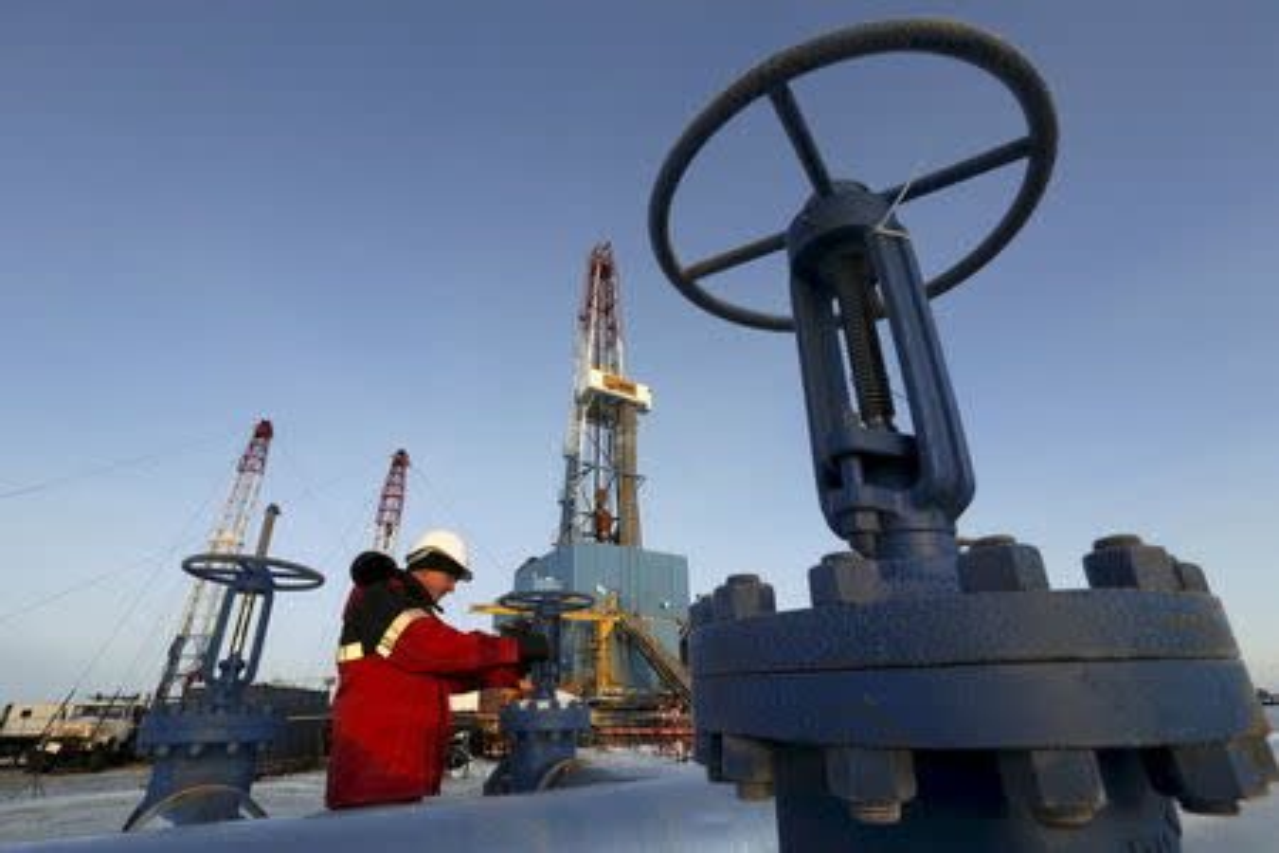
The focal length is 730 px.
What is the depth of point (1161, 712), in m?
0.40
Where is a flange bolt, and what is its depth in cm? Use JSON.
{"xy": [1132, 567], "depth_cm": 43.9}
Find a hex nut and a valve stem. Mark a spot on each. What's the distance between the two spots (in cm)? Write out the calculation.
Hex nut: at (1053, 786), depth ≈ 38.3 cm
Valve stem: at (859, 336), depth ≈ 70.2 cm
Difference in the image plane ≈ 27.6 cm
Depth difference = 70.2 - 38.3 = 31.9 cm
Straight-line distance = sqrt(difference in the image plane^2 + depth difference^2) = sqrt(27.6^2 + 31.9^2) = 42.2 cm
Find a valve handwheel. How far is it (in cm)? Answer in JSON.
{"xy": [817, 169], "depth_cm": 70.7}
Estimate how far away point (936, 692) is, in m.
0.41
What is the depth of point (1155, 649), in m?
0.41
